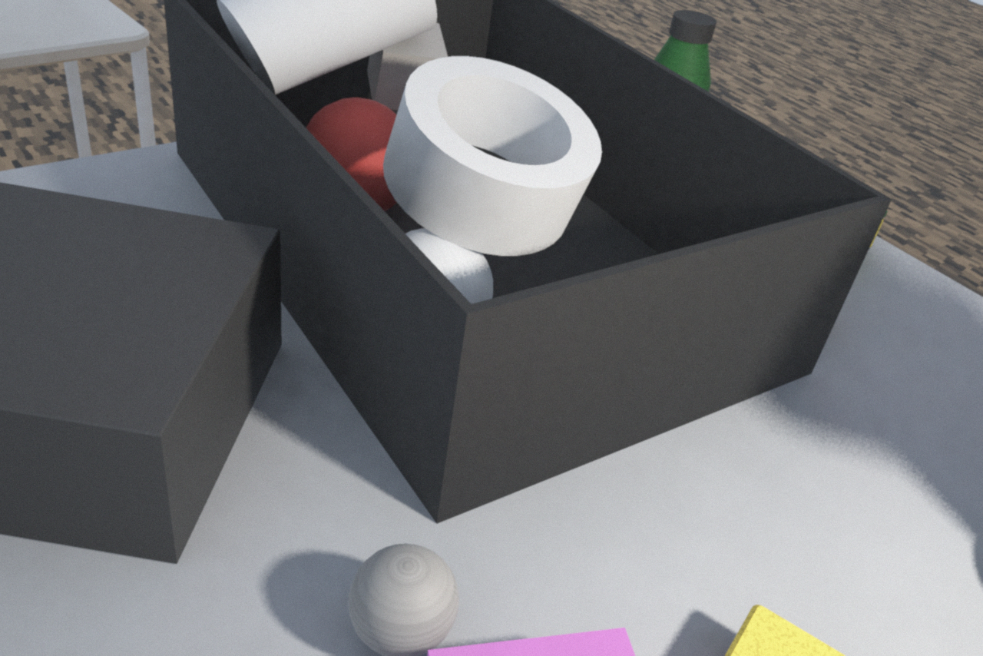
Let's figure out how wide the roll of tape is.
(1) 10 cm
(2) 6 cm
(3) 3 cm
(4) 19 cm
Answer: 1
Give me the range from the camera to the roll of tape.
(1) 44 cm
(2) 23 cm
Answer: 1
